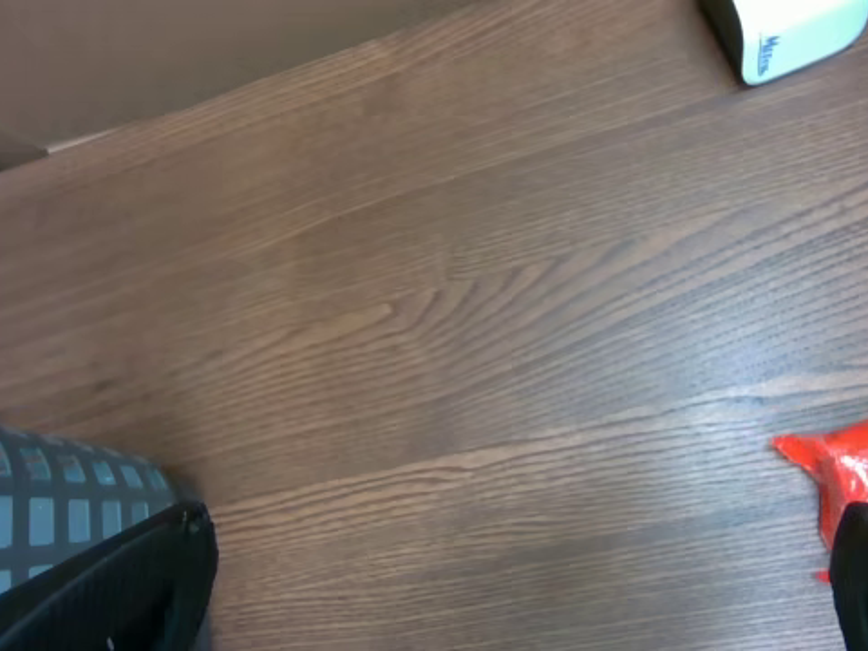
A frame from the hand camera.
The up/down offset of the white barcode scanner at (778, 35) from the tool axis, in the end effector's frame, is seventy-six millimetres up.
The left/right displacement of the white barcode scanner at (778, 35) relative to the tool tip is one hundred seventy-six millimetres to the right.
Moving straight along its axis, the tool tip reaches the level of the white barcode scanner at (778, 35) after three hundred sixty-six millimetres.
